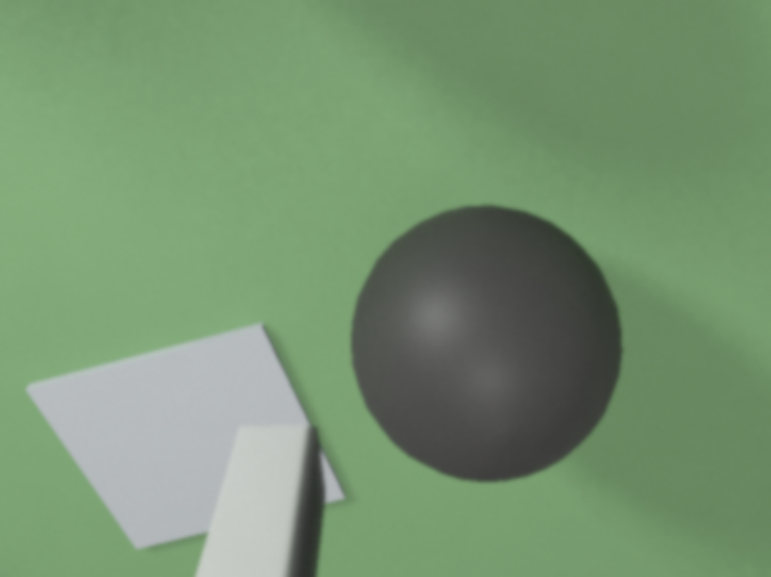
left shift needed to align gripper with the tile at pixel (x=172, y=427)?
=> yes
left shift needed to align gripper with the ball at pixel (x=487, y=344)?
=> yes
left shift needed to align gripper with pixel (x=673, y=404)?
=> no
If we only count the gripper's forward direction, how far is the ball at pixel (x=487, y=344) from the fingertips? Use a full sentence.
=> The approach depth from the fingertips to the ball at pixel (x=487, y=344) is about 4.3 cm.
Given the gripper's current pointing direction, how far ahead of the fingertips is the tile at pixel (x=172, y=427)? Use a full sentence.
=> The forward distance from the fingertips along the tool axis to the tile at pixel (x=172, y=427) is 8.4 cm.
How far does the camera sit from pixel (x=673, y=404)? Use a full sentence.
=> Relative to the camera, pixel (x=673, y=404) sits at a depth of 25.8 cm.
